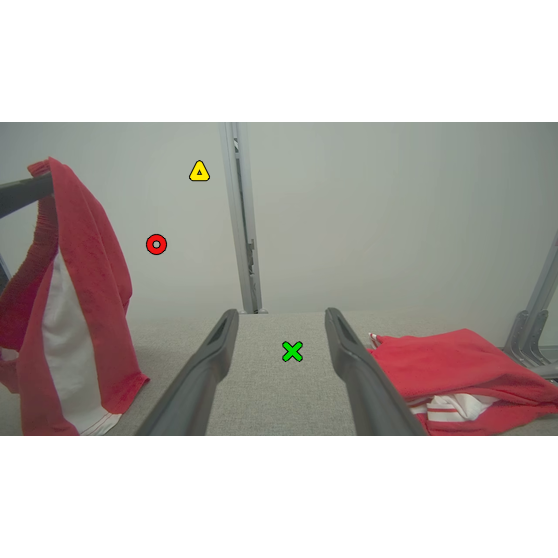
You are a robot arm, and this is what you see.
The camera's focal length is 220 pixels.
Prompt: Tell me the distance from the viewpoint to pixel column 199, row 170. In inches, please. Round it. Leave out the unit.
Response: 26

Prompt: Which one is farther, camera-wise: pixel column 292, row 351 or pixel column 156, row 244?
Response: pixel column 156, row 244

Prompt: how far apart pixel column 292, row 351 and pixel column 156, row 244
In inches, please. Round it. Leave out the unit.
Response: 25

